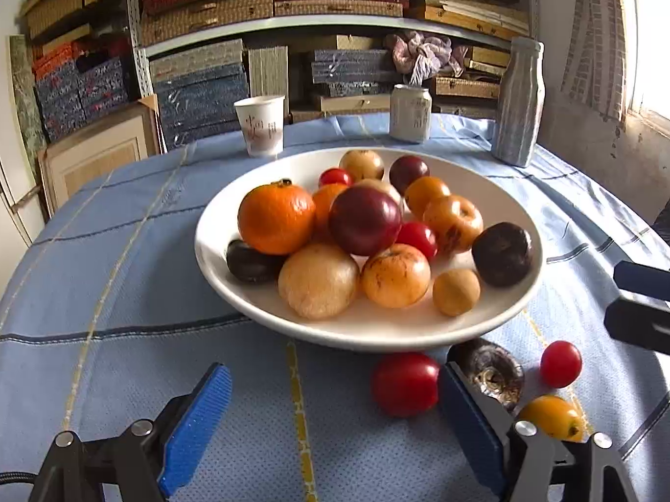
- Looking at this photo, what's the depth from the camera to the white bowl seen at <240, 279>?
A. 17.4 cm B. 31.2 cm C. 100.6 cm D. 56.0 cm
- A
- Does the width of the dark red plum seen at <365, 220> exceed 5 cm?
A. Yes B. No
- B
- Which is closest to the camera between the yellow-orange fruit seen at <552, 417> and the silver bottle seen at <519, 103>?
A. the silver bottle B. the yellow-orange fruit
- B
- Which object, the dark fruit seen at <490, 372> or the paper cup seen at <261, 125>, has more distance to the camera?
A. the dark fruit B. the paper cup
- B
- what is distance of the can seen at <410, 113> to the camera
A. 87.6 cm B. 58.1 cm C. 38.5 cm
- C
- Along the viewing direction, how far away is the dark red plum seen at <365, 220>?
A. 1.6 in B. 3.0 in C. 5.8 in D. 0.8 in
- C
